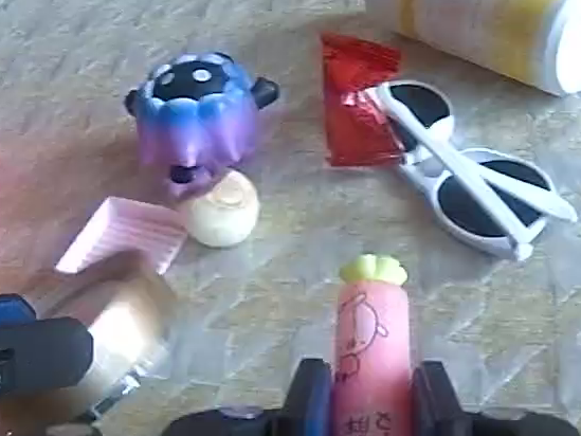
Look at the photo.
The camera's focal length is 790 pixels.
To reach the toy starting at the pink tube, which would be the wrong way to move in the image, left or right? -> right
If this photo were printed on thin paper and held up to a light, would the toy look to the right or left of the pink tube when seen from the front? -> left
